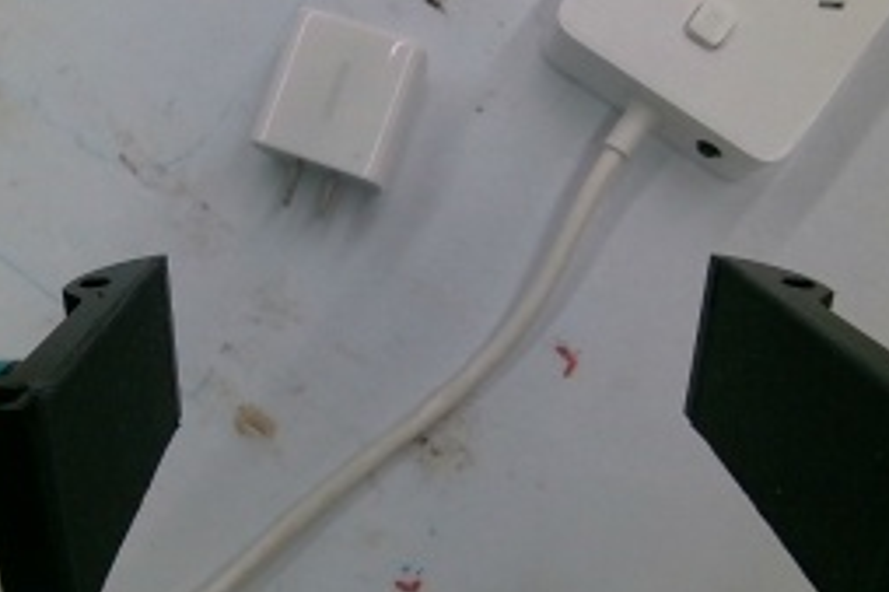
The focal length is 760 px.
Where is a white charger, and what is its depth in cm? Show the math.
Location: (348, 75)
Edge pixels: (266, 94), (402, 139)
Size in pixels = sqrt((402 - 266)**2 + (139 - 94)**2) = 143 px
Real size ~ 4.8 cm
Distance from the camera = focal length * real size / size in pixels = 760 * 4.8 / 143 = 25.5 cm
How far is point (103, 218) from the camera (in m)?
0.282
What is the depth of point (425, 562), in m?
0.266
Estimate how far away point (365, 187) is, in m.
0.273
